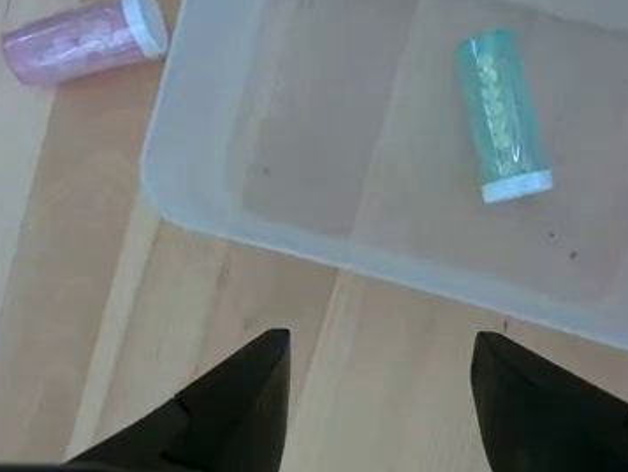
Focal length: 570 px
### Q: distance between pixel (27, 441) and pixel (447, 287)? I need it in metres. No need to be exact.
around 0.20 m

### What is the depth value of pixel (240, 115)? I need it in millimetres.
around 245 mm

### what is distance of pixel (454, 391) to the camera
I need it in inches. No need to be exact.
around 9 in

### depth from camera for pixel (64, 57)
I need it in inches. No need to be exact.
around 9 in

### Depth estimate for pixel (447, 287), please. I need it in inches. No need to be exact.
around 9 in

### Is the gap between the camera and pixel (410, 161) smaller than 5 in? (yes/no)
no

